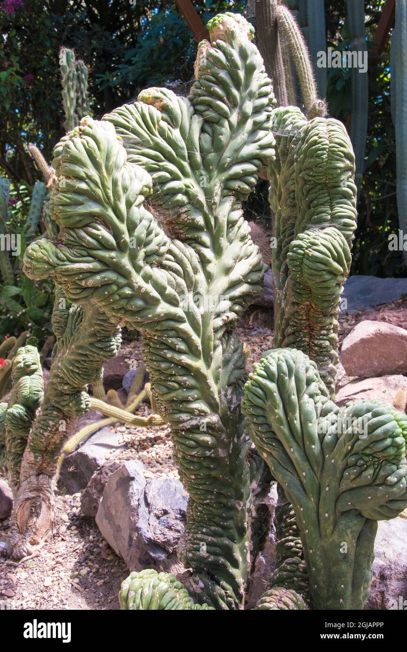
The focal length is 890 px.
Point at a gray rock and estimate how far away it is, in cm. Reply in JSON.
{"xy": [142, 518], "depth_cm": 254.5}
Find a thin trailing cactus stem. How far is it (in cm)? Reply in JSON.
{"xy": [94, 429], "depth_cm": 332.1}
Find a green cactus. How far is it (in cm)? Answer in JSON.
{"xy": [180, 274], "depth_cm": 192.8}
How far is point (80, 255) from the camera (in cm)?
180.4
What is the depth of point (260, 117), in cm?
198.8
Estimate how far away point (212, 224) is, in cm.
197.1
